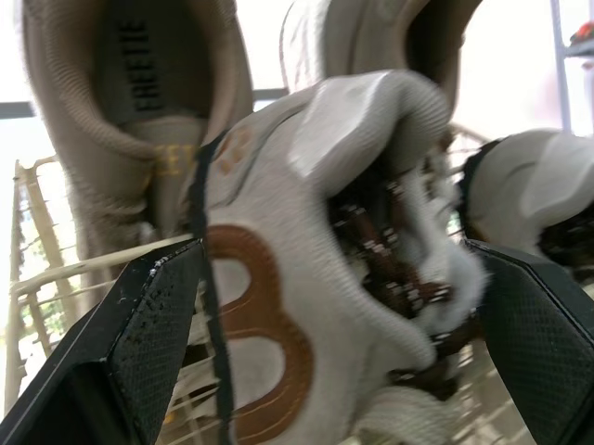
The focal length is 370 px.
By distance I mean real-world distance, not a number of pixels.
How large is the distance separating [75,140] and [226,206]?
0.08m

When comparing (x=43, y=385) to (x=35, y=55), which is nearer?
(x=43, y=385)

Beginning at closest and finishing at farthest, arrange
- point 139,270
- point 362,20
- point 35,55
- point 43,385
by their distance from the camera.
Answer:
point 43,385, point 139,270, point 35,55, point 362,20

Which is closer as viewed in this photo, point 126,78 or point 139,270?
point 139,270

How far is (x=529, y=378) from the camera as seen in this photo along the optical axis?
7.2 cm

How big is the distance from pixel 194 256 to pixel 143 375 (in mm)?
35

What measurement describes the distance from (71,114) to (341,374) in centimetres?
13.2

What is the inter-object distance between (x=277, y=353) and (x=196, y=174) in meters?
0.07

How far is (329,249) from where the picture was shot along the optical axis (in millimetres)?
79

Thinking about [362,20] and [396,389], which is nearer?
[396,389]

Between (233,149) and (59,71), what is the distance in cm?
7.9

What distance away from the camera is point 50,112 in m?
0.14

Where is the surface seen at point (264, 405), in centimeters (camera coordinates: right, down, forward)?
(-1.0, 5.3, 10.4)

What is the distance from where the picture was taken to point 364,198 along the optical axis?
0.09 metres

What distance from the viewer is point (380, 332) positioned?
75 mm

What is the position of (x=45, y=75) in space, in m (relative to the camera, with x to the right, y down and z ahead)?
(-0.093, -0.053, 0.133)

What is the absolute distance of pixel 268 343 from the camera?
10.1cm

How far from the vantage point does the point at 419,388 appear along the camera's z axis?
7.6 cm

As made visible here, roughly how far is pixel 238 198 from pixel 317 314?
0.04m

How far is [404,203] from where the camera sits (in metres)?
0.09

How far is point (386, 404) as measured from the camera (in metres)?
0.08

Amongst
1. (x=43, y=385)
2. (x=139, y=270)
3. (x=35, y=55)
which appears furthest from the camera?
(x=35, y=55)

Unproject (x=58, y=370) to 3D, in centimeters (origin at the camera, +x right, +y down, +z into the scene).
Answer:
(-3.7, 2.3, 5.5)
